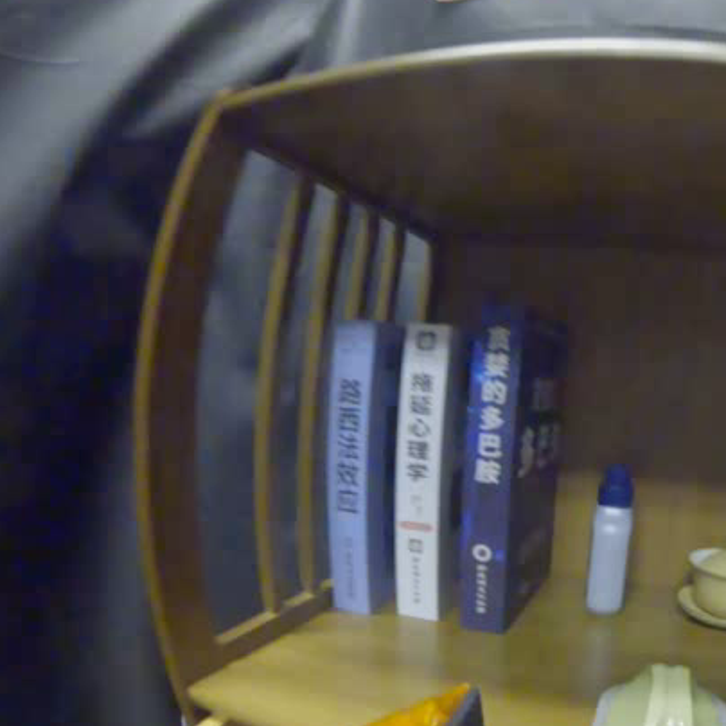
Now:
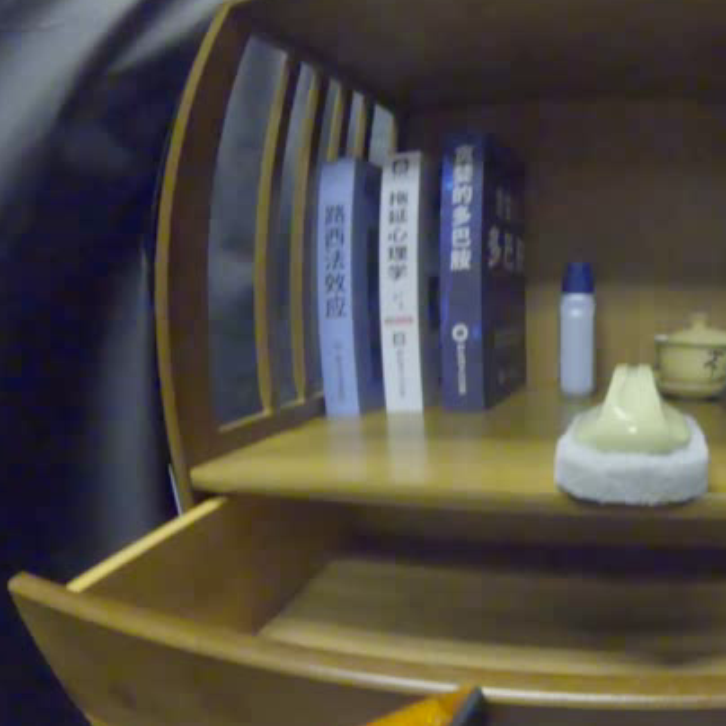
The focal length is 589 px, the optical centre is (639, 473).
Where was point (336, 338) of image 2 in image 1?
[347, 533]
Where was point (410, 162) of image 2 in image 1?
[438, 338]
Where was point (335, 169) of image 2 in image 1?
[351, 333]
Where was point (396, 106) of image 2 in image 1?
[432, 236]
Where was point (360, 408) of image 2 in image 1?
[370, 611]
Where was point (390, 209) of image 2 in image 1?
[412, 394]
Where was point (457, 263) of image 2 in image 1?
[484, 474]
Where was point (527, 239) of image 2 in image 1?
[564, 424]
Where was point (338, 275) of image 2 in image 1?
[351, 465]
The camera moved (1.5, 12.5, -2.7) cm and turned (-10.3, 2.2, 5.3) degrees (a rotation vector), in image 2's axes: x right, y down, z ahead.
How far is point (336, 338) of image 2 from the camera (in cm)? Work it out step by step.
In image 1: (347, 533)
Lens distortion: too large to triangulate
Estimated depth: about 42.2 cm
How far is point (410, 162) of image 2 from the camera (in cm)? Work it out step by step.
In image 1: (438, 338)
Lens distortion: too large to triangulate
Estimated depth: about 38.9 cm
